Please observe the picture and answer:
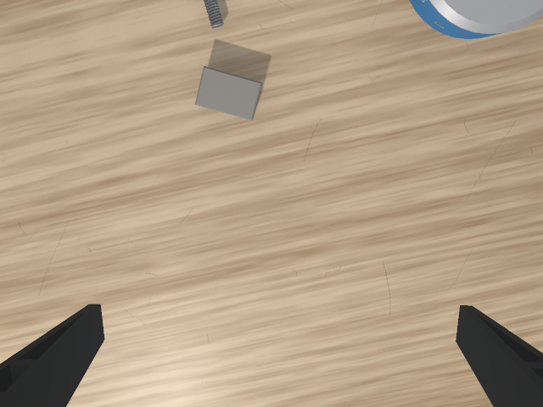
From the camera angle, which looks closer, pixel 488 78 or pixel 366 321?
pixel 488 78

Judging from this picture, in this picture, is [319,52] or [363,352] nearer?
[319,52]

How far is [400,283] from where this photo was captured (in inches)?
12.23

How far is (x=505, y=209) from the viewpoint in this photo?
298mm

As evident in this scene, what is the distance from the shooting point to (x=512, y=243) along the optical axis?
0.997ft

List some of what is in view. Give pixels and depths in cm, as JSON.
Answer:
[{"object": "block", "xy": [228, 93], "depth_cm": 26.2}]

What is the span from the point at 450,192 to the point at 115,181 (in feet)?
0.712

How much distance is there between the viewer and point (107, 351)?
32.3cm

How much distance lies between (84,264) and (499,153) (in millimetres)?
282

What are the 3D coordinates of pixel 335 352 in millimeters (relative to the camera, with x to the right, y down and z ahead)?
(46, 107, 324)

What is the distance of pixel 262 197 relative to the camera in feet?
0.968

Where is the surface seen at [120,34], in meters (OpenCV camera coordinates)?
(-0.090, -0.101, 0.269)

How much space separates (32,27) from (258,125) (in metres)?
0.146

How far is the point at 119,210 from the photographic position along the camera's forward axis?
0.974ft

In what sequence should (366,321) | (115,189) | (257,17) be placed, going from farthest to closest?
(366,321) > (115,189) > (257,17)

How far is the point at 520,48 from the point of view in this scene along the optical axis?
0.273 m

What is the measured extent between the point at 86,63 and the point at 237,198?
12.3 centimetres

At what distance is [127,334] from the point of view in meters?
0.319
